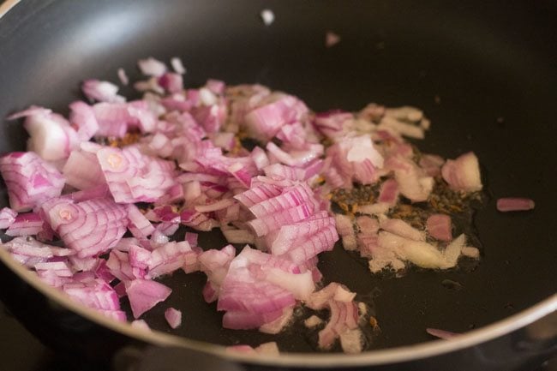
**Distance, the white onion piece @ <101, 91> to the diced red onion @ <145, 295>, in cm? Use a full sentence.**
Between the white onion piece @ <101, 91> and the diced red onion @ <145, 295>, the distance is 10.0 centimetres.

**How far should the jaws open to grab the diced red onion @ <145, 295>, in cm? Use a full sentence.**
The width across the diced red onion @ <145, 295> works out to 1.4 centimetres.

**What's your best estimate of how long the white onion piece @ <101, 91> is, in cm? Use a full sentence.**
The actual length of the white onion piece @ <101, 91> is close to 1.8 centimetres.

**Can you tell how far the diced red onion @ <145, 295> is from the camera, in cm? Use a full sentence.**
Looking through the camera, the diced red onion @ <145, 295> is about 33.3 centimetres away.

